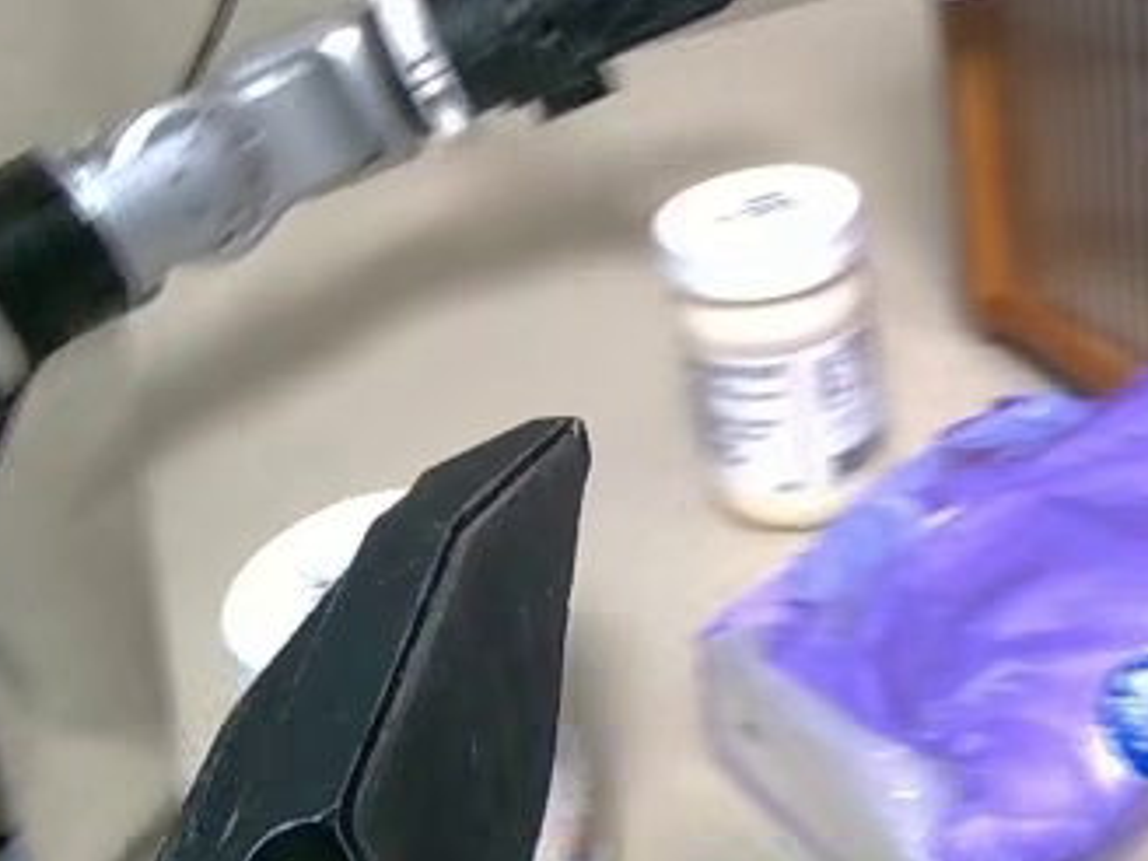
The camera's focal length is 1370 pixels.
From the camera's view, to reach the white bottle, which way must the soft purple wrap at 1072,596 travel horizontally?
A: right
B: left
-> B
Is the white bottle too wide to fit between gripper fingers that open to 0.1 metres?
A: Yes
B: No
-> B
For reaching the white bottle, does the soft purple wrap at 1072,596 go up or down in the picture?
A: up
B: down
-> A
